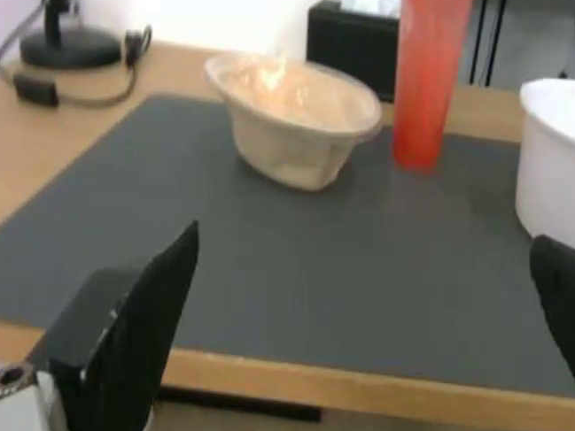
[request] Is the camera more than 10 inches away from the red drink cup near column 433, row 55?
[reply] yes
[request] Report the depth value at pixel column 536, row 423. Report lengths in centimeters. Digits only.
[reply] 25.9
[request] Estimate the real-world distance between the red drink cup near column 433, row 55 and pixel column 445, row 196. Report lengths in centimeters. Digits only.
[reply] 11.1
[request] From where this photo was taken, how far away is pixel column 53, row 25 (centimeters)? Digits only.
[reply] 63.6
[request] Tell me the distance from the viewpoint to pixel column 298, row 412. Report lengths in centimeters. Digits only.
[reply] 120.8
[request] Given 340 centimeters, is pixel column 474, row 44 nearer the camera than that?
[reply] yes
